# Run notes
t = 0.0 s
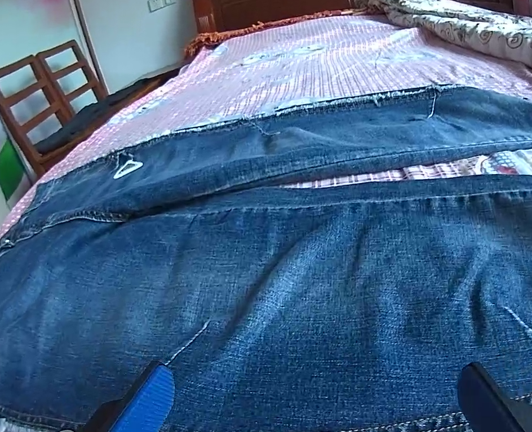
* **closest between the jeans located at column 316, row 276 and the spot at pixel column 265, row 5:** The jeans located at column 316, row 276.
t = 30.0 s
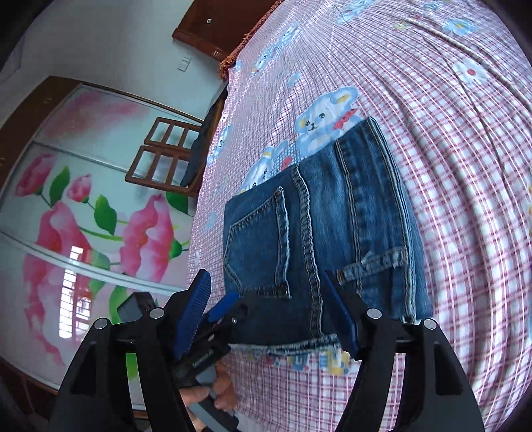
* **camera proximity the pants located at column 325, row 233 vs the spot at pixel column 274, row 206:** The pants located at column 325, row 233.
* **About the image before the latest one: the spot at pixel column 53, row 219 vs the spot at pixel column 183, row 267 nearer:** The spot at pixel column 183, row 267.
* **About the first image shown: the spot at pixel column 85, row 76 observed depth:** 1.509 metres.
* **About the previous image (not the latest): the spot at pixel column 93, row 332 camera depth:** 0.199 metres.
